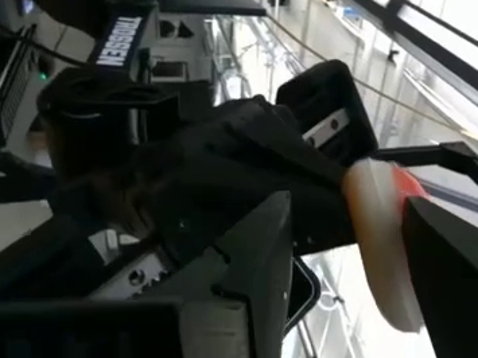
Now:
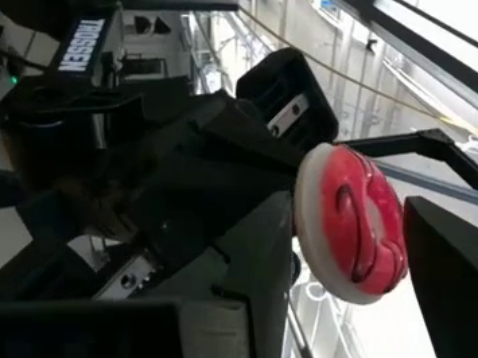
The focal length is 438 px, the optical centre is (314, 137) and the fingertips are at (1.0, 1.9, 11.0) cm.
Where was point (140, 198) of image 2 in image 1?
[163, 193]
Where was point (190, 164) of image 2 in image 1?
[219, 164]
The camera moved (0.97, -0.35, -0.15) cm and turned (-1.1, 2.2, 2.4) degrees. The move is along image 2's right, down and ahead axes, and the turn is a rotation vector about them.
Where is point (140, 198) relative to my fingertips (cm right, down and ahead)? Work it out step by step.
Same point in image 1: (163, 193)
Lens distortion: small
With the camera's turn undone = (163, 193) rotated by (1.1, -2.2, -2.4) degrees = (147, 192)
Shift in x = 147 - 140 = 7 px, too small to triangulate
Depth by eye ≈ 16.4 cm
Right of the camera = (x - centre x) × depth / focal length = (140 - 314) × 16.4 / 438 = -6.5 cm
Down from the camera = (y - centre y) × depth / focal length = (198 - 137) × 16.4 / 438 = 2.3 cm
Offset = (right, down, depth) - fingertips = (-6.5, 2.3, 16.4) - (1.0, 1.9, 11.0) = (-7.5, 0.4, 5.4) cm
Would the fingertips close on that exact spot? no
